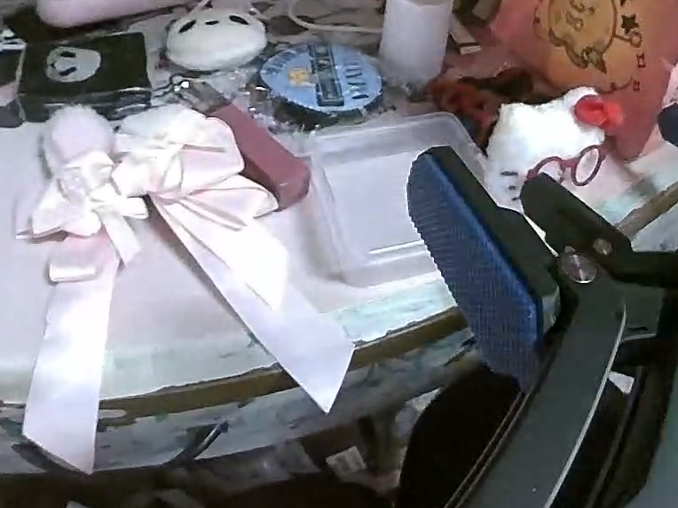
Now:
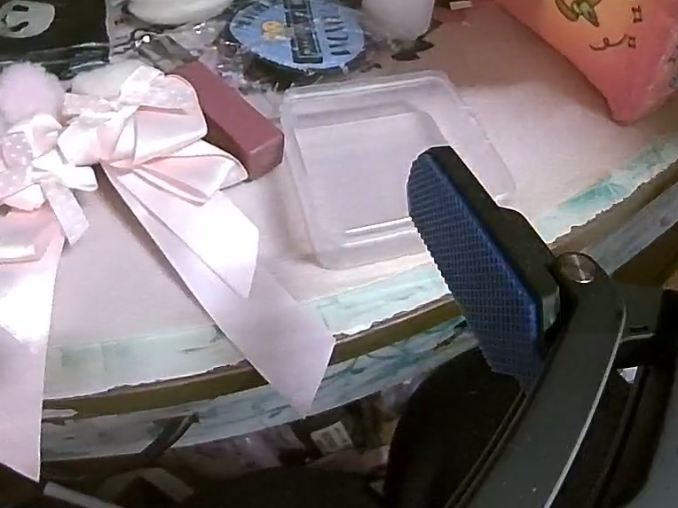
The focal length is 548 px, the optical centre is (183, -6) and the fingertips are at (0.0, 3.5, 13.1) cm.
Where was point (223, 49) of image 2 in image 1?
[254, 93]
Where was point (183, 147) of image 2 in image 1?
[222, 181]
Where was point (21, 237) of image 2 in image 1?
[80, 259]
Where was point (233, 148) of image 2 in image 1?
[266, 181]
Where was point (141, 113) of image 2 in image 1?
[186, 151]
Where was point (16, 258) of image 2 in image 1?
[75, 277]
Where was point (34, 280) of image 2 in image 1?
[92, 296]
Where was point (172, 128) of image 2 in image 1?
[213, 165]
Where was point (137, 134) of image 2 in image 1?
[183, 169]
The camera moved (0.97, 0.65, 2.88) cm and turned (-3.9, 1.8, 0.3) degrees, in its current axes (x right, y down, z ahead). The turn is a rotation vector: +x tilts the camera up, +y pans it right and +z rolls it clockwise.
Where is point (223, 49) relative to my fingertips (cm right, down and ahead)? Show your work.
In image 1: (254, 93)
Lens distortion: too large to triangulate
Depth: about 26.4 cm
Right of the camera = (x - centre x) * depth / focal length = (223 - 183) * 26.4 / 548 = 1.9 cm
Down from the camera = (y - centre y) * depth / focal length = (49 - (-6)) * 26.4 / 548 = 2.6 cm
Offset = (right, down, depth) - fingertips = (1.9, 2.6, 26.4) - (0.0, 3.5, 13.1) = (1.9, -0.9, 13.3) cm
Between the fingers? no
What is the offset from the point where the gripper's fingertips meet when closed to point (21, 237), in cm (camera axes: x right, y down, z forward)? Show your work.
In image 1: (80, 259)
Lens distortion: too large to triangulate
Depth: about 17.0 cm
Right of the camera: about -5.6 cm
Down from the camera: about 8.4 cm
Offset = (right, down, depth) - fingertips = (-5.6, 8.4, 17.0) - (0.0, 3.5, 13.1) = (-5.6, 4.9, 3.9) cm
Between the fingers? no
